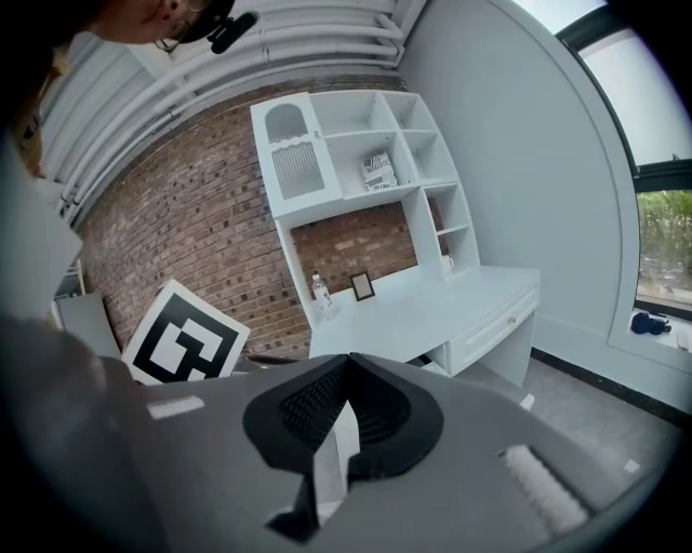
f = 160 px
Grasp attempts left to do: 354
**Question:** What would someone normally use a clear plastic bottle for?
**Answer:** It's normally used for holding water or another drink.

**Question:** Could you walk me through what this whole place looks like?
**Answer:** It's a room with a brick wall, a plain pale wall and a window with greenery outside. A white desk with a shelving hutch stands against the bricks, holding a few small items such as a bottle and a picture frame. A dark gripper fills the lower part of the view, and a black-and-white square marker sits off to the left.

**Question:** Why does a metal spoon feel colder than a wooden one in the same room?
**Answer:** Metal conducts heat away from your hand faster than wood does.

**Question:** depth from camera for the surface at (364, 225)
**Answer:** About 974 millimeters

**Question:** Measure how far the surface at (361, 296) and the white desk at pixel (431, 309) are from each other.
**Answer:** About 418 millimeters

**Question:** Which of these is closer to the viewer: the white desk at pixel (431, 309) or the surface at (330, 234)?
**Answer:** The white desk at pixel (431, 309)

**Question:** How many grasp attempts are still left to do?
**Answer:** 354 grasp attempts

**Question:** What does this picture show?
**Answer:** It shows a wide, rounded view past a gripper of a white piece of furniture in a room with a brick wall.

